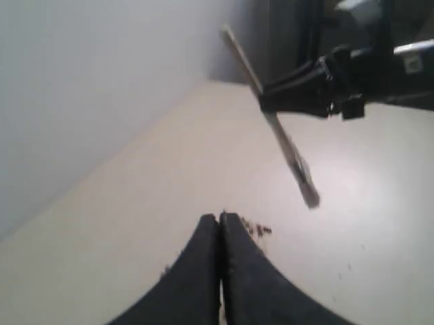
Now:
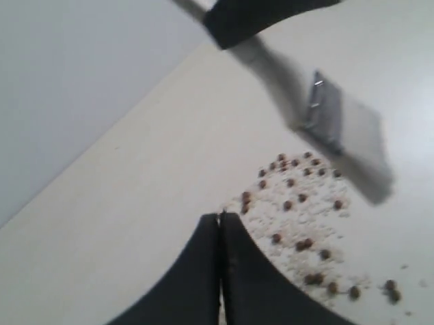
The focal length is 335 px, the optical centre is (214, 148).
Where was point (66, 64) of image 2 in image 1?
[77, 134]
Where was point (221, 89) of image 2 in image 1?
[188, 164]
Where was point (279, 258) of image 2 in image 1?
hidden
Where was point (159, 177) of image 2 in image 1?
[145, 229]
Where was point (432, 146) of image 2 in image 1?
[321, 227]
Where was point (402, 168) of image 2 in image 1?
[306, 239]
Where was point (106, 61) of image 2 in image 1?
[104, 132]
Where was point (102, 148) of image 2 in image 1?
[90, 200]
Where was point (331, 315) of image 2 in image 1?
on the gripper
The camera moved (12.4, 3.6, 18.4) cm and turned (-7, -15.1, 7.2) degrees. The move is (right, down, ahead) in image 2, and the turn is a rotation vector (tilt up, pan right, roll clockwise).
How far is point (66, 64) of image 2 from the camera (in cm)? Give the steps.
Match in image 1: (77, 134)
Lens distortion: small
With the camera's turn undone = (77, 134) rotated by (7, 15.1, -7.2) degrees = (168, 106)
Disparity in x = 168 - 66 = 102 px
Pixels from centre = 168 - 214 = -46 px
Depth = (focal length * move right - pixels from centre * move ahead) / disparity = (335 * 12.4 - (-46) * 18.4) / 102 = (4154 - (-846.4)) / 102 = 5000.4 / 102 = 49.0 cm
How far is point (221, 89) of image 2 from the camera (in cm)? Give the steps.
Match in image 1: (188, 164)
Lens distortion: small
With the camera's turn undone = (188, 164) rotated by (7, 15.1, -7.2) degrees = (277, 120)
Disparity in x = 277 - 221 = 56 px
Pixels from centre = 277 - 214 = 63 px
Depth = (focal length * move right - pixels from centre * move ahead) / disparity = (335 * 12.4 - 63 * 18.4) / 56 = (4154 - 1159.2) / 56 = 2994.8 / 56 = 53.5 cm
